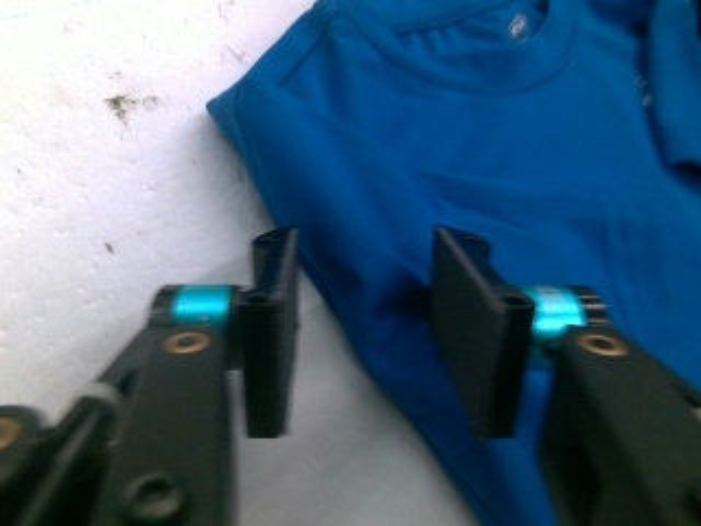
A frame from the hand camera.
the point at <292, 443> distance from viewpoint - 10 cm
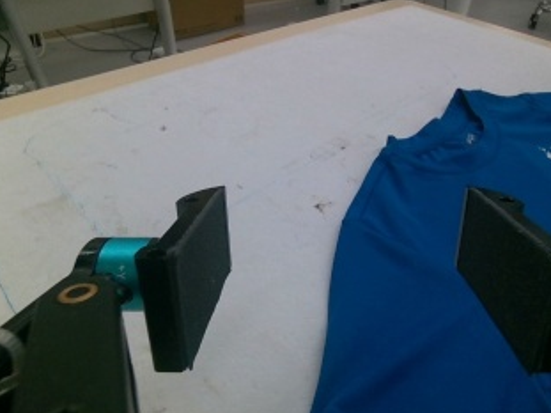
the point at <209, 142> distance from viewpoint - 32 cm
